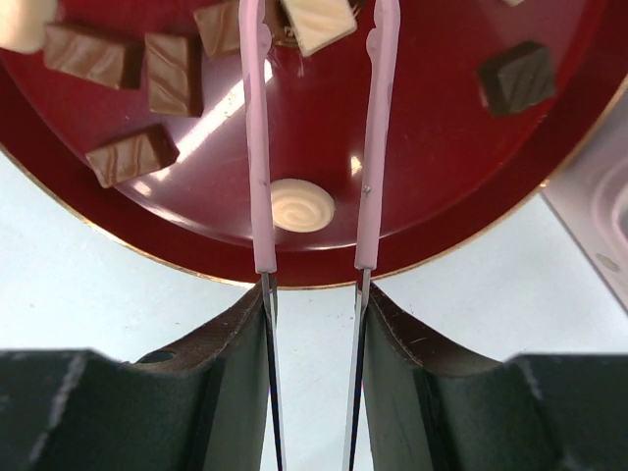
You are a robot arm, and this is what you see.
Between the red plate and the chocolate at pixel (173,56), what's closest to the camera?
the chocolate
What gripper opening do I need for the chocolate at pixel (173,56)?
23 mm
